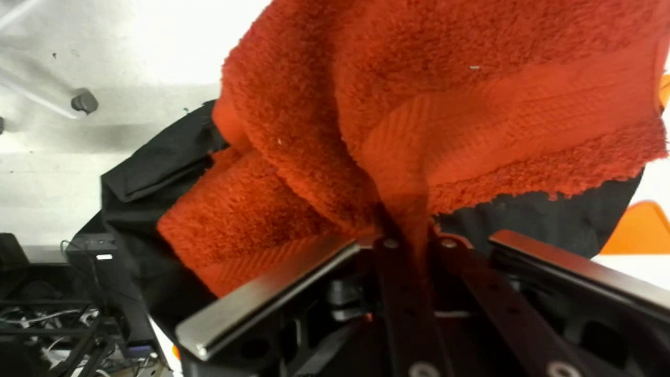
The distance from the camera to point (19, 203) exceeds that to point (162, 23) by 0.38 m.
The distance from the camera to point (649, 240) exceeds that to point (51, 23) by 0.19 m.
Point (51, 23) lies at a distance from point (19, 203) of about 0.79 m.
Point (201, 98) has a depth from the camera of 1.30 m.
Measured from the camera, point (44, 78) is 1.30 m away.
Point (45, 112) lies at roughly 1.36 m from the camera.
